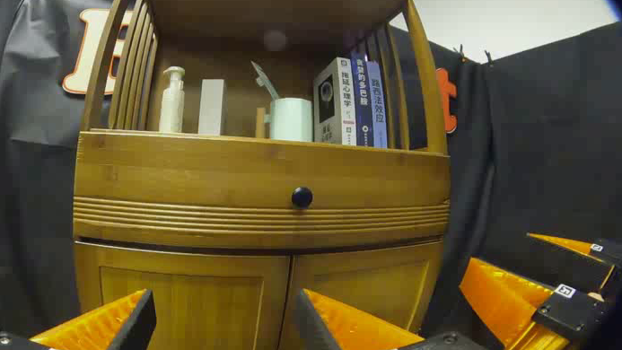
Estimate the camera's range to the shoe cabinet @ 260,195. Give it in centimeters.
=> Looking through the camera, the shoe cabinet @ 260,195 is about 34 cm away.
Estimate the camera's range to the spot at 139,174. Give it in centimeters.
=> Looking through the camera, the spot at 139,174 is about 29 cm away.
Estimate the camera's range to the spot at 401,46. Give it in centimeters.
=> Looking through the camera, the spot at 401,46 is about 88 cm away.
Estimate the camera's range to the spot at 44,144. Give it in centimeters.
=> Looking through the camera, the spot at 44,144 is about 49 cm away.
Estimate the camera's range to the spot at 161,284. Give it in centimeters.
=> Looking through the camera, the spot at 161,284 is about 30 cm away.
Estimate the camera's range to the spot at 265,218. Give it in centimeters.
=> Looking through the camera, the spot at 265,218 is about 34 cm away.
